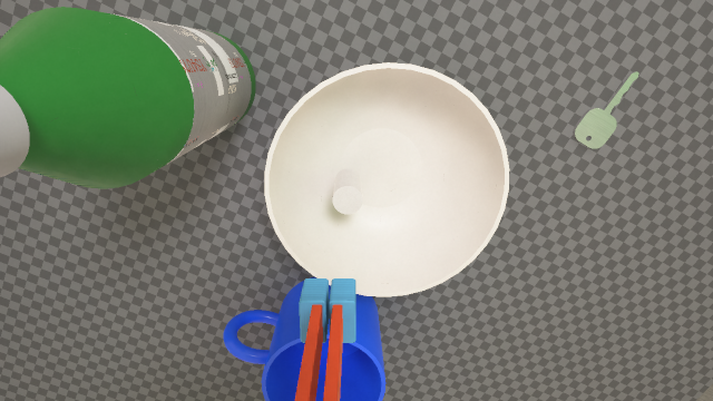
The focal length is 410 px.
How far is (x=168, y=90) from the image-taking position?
15.4 cm

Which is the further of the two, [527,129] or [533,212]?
[533,212]

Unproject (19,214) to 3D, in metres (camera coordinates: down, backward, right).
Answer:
(0.011, -0.323, -0.269)

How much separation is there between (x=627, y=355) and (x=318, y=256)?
31.3 cm

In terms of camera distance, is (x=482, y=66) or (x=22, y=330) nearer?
(x=482, y=66)

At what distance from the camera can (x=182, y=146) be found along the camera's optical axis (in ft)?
0.590

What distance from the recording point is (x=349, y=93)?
268 mm

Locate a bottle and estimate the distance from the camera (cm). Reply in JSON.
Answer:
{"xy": [113, 95], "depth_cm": 13.5}

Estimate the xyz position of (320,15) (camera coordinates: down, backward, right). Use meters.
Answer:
(-0.127, -0.277, -0.025)

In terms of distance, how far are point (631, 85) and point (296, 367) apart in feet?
1.122

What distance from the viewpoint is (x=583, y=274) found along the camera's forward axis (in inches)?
13.73

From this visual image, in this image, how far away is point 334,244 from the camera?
30.6cm

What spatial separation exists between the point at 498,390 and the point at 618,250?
172mm

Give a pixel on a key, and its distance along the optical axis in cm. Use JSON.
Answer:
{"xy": [601, 119], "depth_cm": 30.1}

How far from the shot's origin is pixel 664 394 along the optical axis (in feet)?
1.297

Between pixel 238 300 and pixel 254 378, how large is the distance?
0.281ft

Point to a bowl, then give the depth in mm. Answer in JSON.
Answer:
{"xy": [403, 170], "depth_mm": 311}

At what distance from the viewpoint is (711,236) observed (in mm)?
338

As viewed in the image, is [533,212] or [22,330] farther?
[22,330]

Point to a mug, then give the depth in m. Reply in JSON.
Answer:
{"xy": [289, 362], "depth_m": 0.341}

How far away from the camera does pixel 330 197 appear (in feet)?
1.028
